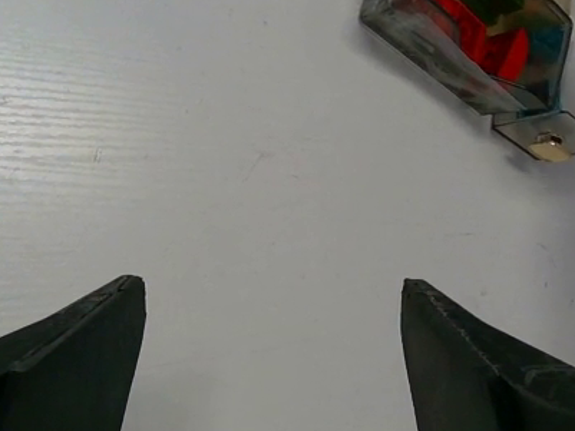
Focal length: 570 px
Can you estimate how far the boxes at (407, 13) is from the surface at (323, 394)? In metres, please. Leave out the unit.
0.255
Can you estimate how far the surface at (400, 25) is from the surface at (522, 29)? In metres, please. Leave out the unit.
0.137
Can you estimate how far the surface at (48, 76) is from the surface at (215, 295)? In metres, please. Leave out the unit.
0.142
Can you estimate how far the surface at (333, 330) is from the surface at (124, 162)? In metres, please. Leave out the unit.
0.171
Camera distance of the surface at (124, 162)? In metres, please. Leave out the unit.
0.291
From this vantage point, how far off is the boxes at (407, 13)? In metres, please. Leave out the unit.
0.372
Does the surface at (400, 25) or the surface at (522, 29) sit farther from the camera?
surface at (522, 29)
